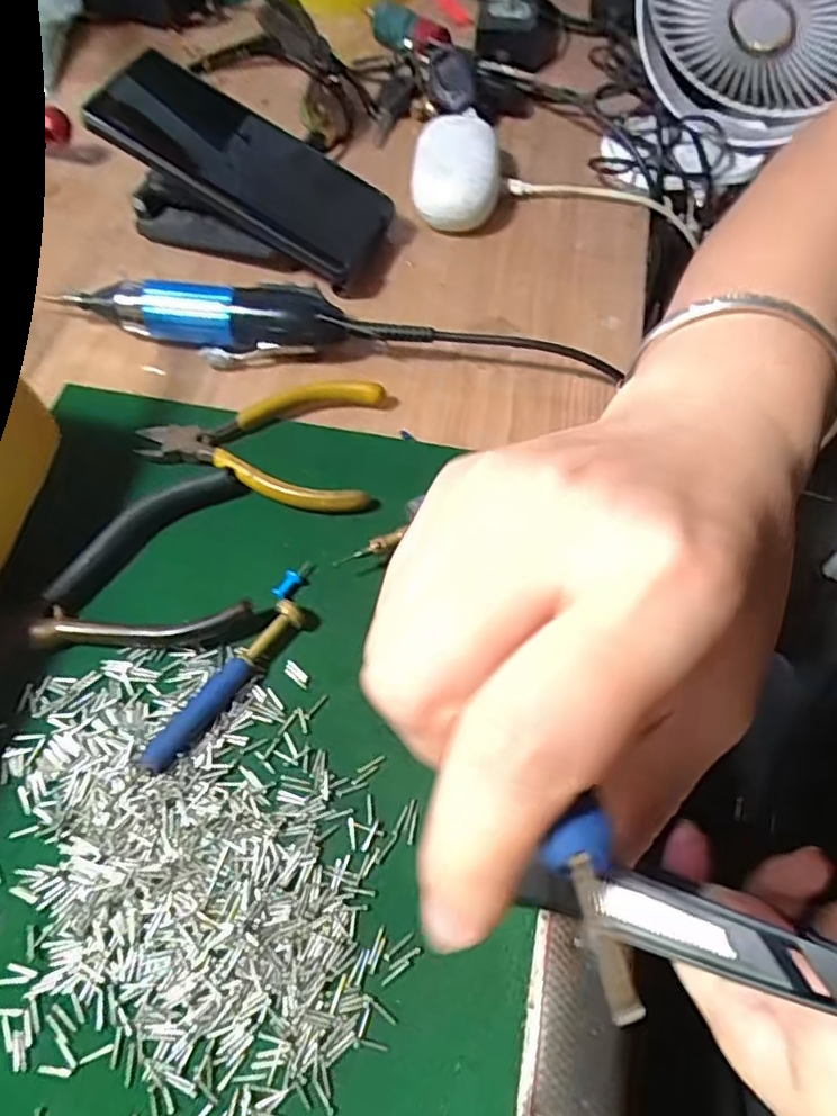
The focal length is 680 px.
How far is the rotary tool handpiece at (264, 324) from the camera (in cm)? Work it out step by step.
Edges: (97, 317), (430, 329)
True span across the line of sight ≈ 18.5 cm
Span in the image = √((430 − 97)² + (329 − 317)²) = 333 px
Distance from the camera = focal length × true span / span in the image = 680 × 18.5 / 333 = 37.8 cm
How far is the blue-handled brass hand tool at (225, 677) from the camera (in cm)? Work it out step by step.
Edges: (298, 605), (147, 771)
True span across the line of sight ≈ 9.4 cm
Span in the image = √((298 − 147)² + (771 − 605)²) = 224 px
Distance from the camera = focal length × true span / span in the image = 680 × 9.4 / 224 = 28.5 cm
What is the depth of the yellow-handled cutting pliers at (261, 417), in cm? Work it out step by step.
Edges: (139, 451), (386, 393)
True span across the line of sight ≈ 12.9 cm
Span in the image = √((386 − 139)² + (451 − 393)²) = 254 px
Distance from the camera = focal length × true span / span in the image = 680 × 12.9 / 254 = 34.5 cm
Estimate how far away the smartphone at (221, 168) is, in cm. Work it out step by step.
Edges: (108, 80), (379, 255)
True span across the line of sight ≈ 19.1 cm
Span in the image = √((379 − 108)² + (255 − 80)²) = 323 px
Distance from the camera = focal length × true span / span in the image = 680 × 19.1 / 323 = 40.2 cm
